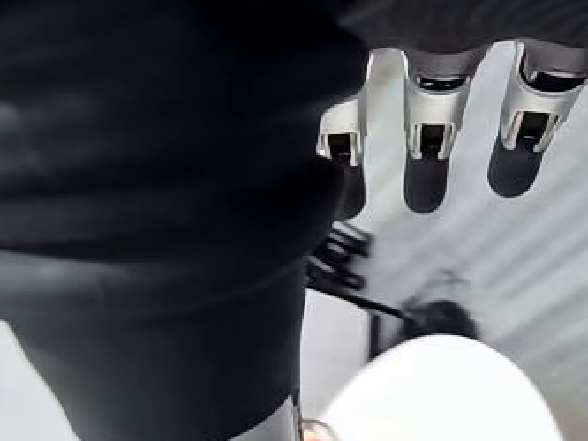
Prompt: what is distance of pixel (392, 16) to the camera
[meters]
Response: Around 0.076m.

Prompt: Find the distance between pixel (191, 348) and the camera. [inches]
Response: The camera is 2.4in from pixel (191, 348).

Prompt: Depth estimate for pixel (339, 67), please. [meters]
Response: 0.059m, roughly.

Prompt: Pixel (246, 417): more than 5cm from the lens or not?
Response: yes

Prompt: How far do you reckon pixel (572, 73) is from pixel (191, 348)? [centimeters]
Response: Best guess: 10.6cm.

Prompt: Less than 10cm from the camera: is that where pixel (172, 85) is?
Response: yes

